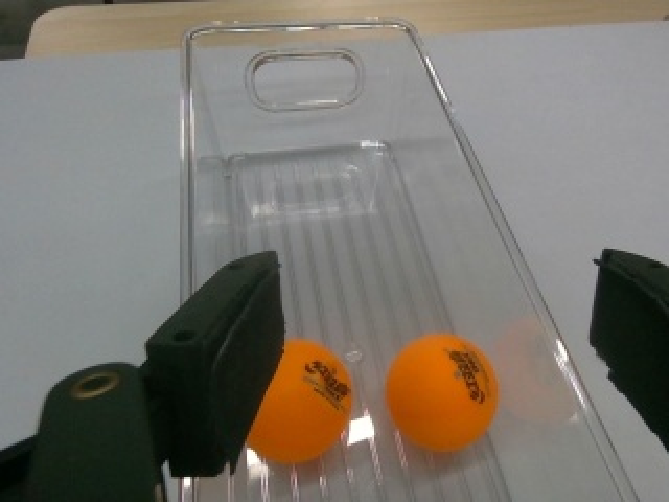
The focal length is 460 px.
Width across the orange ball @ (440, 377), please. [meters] Probably around 0.037 meters.
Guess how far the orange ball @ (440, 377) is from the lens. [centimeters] The orange ball @ (440, 377) sits about 14.9 centimeters away.
